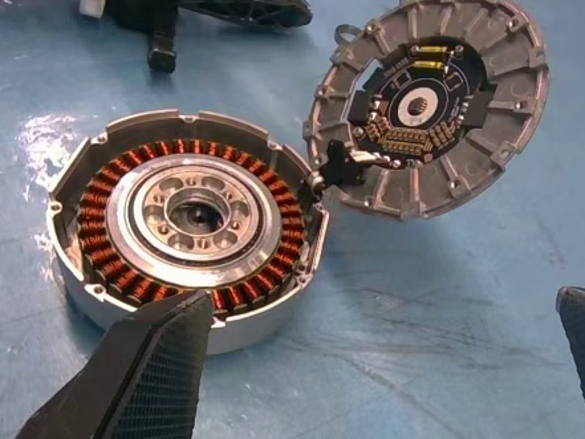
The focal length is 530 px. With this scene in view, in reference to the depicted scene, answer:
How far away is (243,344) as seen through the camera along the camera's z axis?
181 mm

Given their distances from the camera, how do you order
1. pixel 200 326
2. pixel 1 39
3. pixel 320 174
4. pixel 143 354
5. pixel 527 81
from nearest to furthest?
pixel 143 354 → pixel 200 326 → pixel 527 81 → pixel 320 174 → pixel 1 39

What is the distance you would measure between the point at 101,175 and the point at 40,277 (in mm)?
44

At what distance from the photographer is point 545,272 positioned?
257 millimetres

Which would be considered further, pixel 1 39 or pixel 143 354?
pixel 1 39

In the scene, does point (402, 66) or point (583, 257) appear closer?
point (402, 66)

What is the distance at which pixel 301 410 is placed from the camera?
0.185 metres

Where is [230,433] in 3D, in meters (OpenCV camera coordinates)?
(-0.021, 0.073, 0.176)

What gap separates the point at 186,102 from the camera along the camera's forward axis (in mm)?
272

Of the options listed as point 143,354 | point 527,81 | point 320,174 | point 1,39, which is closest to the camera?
point 143,354

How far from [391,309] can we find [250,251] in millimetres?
70

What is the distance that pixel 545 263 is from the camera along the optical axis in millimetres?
260

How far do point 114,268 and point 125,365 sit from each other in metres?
0.109

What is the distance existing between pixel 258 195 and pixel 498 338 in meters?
0.122

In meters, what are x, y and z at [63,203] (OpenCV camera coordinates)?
(-0.079, -0.005, 0.186)

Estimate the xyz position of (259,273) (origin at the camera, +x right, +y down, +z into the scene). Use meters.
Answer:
(-0.011, 0.019, 0.184)

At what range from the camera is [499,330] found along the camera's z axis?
227 mm

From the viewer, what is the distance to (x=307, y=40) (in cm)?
32.8

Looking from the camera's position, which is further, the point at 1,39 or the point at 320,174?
the point at 1,39

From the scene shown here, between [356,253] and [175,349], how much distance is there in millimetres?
156

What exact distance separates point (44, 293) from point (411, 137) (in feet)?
0.480

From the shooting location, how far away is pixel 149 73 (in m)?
0.278

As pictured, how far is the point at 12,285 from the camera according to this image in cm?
19.6
